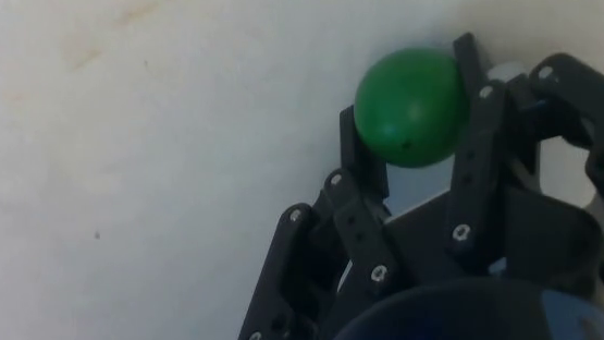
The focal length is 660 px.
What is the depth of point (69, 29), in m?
0.287
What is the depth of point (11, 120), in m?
0.327
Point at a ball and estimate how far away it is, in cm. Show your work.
Pixel: (409, 108)
Edges: (412, 48), (412, 167)
Size in the image = 167 - 48 = 119 px
Physical size ~ 4.2 cm
Distance from the camera = focal length * physical size / size in the image = 660 * 4.2 / 119 = 23.3 cm
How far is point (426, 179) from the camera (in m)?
0.299
